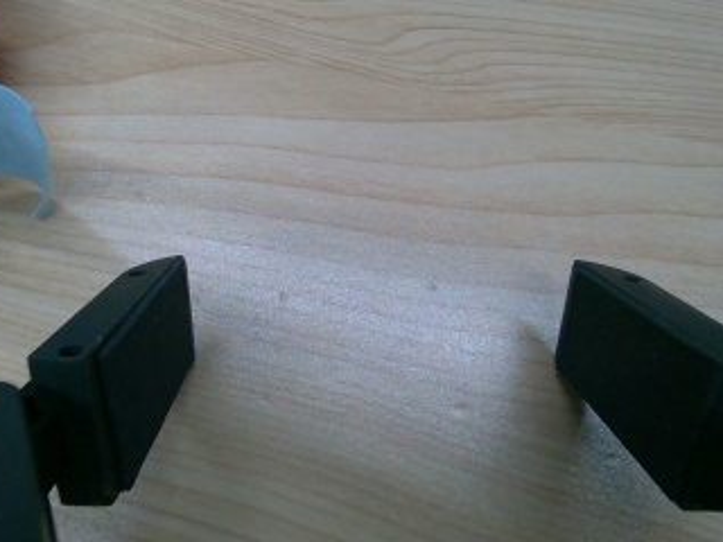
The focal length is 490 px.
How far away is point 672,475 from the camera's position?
0.068 metres

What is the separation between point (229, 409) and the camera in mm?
95

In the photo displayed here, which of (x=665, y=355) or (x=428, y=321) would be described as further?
(x=428, y=321)

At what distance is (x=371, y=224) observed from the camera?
0.117 metres

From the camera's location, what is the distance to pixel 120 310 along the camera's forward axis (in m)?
0.063

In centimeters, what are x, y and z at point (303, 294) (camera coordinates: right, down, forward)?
(-1.3, 0.5, 10.8)

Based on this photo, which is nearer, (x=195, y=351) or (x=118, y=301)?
(x=118, y=301)

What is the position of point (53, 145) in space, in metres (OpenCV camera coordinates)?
(-0.082, -0.033, 0.125)

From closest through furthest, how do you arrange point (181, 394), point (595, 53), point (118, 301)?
1. point (118, 301)
2. point (181, 394)
3. point (595, 53)

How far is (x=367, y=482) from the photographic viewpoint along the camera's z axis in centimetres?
9.1

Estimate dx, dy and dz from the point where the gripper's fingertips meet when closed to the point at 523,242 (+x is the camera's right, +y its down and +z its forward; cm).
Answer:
(3.5, -1.3, 0.4)

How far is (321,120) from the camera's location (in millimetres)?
132

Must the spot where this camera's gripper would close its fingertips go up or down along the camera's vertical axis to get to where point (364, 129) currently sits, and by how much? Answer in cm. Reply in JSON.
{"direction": "up", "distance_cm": 4.4}

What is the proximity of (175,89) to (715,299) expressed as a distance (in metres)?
0.144

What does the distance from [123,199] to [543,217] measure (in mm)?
102

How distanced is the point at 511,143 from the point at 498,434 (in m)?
0.075

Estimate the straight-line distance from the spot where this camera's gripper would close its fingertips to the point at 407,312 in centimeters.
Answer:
0.9

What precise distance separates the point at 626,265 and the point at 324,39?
0.104 m

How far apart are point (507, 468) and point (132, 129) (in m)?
0.121

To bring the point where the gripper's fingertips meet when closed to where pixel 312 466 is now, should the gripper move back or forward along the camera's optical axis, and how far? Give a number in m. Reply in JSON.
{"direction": "back", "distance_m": 0.021}

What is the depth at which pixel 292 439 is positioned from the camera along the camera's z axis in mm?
93

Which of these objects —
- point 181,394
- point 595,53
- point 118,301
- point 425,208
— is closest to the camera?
point 118,301

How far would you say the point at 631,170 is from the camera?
5.04 inches

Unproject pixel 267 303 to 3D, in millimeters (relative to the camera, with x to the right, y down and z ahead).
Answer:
(-21, 7, 106)

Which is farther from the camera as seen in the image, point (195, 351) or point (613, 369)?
point (195, 351)

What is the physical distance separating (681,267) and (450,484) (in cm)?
7.3

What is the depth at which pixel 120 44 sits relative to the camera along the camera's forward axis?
14.3 cm
